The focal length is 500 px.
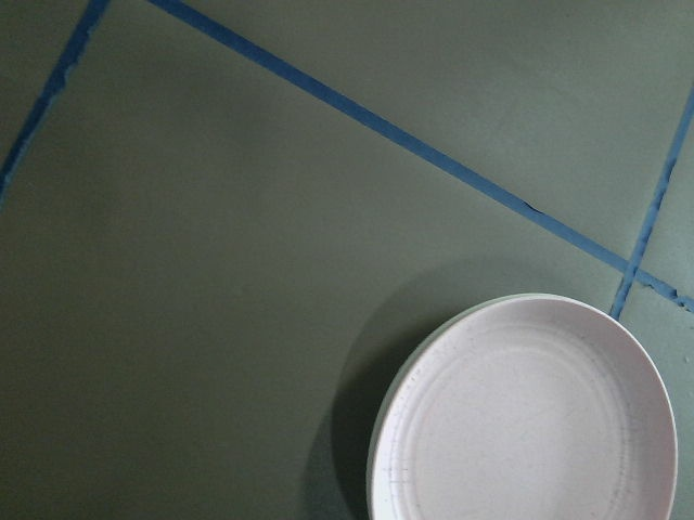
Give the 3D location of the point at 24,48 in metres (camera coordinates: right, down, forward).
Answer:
(-0.182, -0.121, 0.282)

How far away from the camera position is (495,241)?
0.36 metres

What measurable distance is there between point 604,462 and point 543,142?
23.5 cm

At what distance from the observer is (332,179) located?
327 millimetres

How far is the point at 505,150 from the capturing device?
363 millimetres

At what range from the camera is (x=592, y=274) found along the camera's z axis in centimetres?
38.1

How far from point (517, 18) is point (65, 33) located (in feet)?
0.98

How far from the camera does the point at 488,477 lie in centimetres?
33.5

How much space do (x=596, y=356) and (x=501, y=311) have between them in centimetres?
9.0

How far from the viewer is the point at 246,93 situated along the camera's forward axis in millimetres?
314

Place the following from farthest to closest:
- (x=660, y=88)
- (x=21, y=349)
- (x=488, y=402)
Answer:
(x=660, y=88) > (x=488, y=402) > (x=21, y=349)

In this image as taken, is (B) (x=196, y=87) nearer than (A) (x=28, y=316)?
No

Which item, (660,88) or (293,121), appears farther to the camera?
(660,88)

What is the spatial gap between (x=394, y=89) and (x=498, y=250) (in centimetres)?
13.3

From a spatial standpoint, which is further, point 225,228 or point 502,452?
point 502,452

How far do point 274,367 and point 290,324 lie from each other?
2.8 cm

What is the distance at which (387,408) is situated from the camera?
0.30 metres

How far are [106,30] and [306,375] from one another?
0.778ft

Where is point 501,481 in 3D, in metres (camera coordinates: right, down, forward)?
(0.103, 0.146, 0.337)

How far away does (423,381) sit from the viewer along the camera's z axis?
316 millimetres

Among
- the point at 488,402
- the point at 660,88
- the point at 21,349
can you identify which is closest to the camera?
the point at 21,349

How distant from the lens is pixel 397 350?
33.4 centimetres

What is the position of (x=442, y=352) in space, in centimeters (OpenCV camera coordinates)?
(6.0, 5.6, 31.5)
